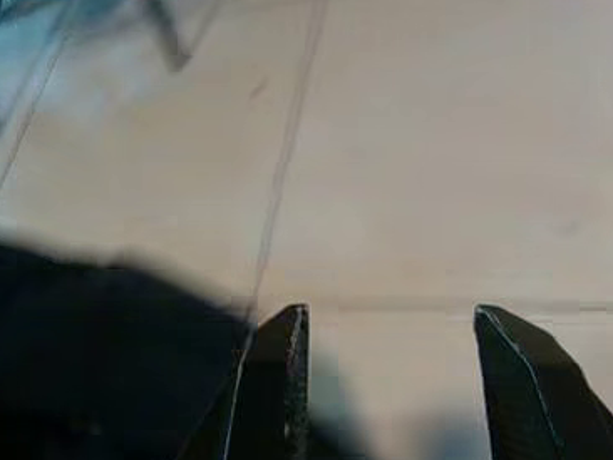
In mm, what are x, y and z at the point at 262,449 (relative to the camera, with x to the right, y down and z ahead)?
(-5, 24, 75)

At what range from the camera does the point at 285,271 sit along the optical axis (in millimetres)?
934

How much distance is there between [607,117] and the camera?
86.9 cm

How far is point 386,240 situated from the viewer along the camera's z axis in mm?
901

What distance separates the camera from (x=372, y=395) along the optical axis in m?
0.815

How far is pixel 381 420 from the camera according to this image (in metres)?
0.799

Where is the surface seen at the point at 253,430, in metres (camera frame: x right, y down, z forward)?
(-0.006, 0.022, 0.077)

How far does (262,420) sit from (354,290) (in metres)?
0.810

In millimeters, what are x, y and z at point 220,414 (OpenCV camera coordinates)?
(-10, 21, 80)

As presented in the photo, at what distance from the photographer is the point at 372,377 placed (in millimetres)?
824

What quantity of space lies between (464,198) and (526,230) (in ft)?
0.301

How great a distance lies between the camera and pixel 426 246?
2.874 ft

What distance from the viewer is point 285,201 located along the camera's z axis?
3.259 feet

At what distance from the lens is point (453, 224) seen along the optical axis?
2.877 ft

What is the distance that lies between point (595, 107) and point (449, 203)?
8.85 inches
